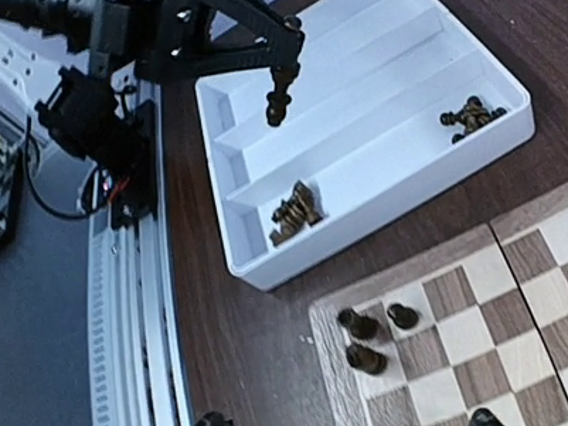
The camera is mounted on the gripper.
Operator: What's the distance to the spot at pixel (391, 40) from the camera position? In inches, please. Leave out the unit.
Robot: 17.1
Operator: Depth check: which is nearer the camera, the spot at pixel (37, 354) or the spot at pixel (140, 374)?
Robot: spot at pixel (140, 374)
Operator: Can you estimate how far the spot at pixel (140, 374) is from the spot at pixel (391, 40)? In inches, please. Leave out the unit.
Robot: 15.8
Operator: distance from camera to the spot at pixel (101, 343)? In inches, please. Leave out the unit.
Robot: 18.9
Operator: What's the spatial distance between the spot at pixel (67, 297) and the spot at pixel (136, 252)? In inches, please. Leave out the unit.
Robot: 4.8
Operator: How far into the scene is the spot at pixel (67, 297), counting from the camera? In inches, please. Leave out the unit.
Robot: 21.6
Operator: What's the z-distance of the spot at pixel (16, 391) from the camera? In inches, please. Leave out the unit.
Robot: 20.7
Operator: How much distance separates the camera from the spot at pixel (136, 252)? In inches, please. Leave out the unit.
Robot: 20.4
